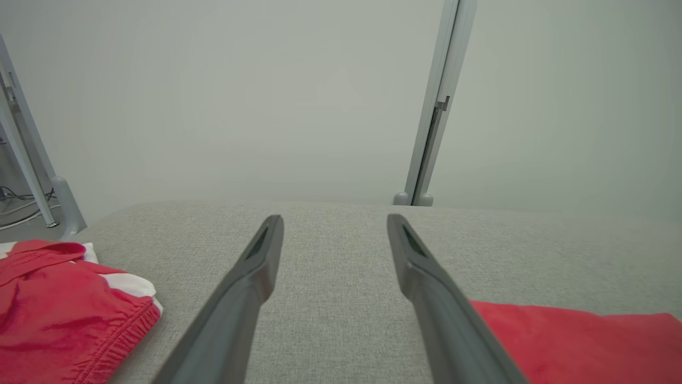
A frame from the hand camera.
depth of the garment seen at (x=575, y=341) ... 18cm
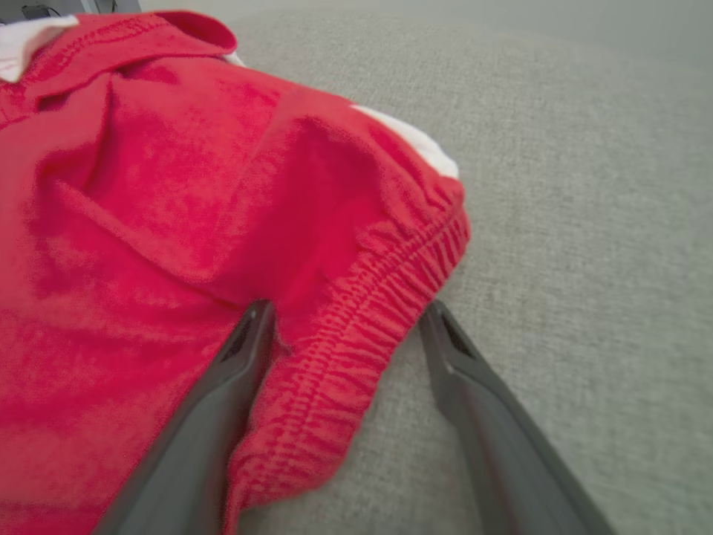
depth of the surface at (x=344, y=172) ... 10cm
